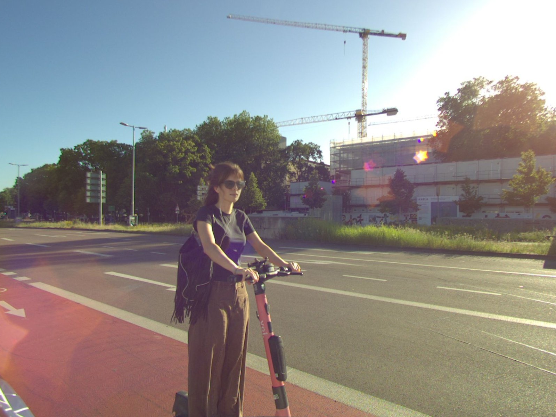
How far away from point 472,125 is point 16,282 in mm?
57714

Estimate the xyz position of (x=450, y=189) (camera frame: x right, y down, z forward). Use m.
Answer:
(22.53, -2.44, 46.09)

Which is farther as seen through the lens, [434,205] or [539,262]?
[434,205]

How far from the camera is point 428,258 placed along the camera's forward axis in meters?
10.6

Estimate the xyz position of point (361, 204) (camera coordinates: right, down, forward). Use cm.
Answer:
(1283, -56, 5351)

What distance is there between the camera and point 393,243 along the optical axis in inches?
518

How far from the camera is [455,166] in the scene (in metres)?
45.8

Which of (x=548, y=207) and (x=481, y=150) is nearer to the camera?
(x=548, y=207)

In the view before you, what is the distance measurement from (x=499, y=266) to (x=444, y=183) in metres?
41.4

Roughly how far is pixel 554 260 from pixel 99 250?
15428mm

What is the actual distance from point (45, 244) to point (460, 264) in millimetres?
18641

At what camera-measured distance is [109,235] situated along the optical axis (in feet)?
76.7

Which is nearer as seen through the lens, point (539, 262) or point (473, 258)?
point (539, 262)

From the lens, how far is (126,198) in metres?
56.9

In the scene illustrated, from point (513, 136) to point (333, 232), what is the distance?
49.2 m

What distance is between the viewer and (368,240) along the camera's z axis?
13636mm

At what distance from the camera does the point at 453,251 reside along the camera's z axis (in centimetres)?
1158

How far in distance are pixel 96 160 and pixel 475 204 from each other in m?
70.4

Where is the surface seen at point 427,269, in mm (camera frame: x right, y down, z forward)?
(3630, 1451, 8548)

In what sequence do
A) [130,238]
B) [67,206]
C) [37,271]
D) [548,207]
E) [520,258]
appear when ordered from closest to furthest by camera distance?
[37,271], [520,258], [130,238], [548,207], [67,206]

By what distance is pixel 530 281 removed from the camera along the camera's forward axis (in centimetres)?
694

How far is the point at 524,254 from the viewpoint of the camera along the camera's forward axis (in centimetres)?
1040

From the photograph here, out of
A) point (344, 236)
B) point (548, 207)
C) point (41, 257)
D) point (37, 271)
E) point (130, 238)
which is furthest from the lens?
point (548, 207)
